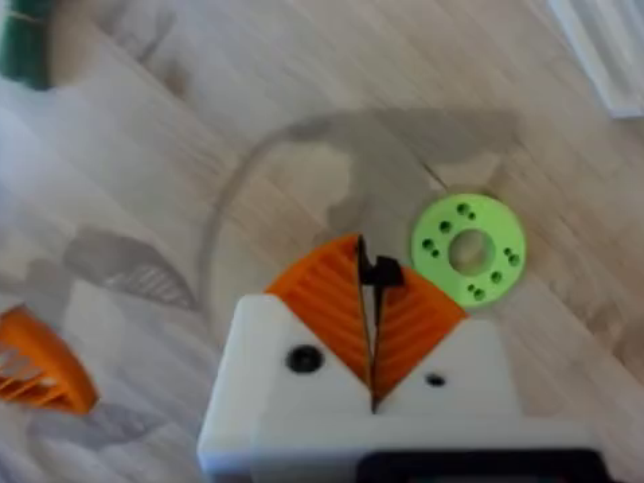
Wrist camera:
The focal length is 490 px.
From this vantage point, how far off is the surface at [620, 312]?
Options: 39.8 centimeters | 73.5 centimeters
39.8 centimeters
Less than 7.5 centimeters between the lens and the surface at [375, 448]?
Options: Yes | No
No
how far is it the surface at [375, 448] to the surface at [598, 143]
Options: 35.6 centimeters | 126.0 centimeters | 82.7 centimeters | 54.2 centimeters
35.6 centimeters
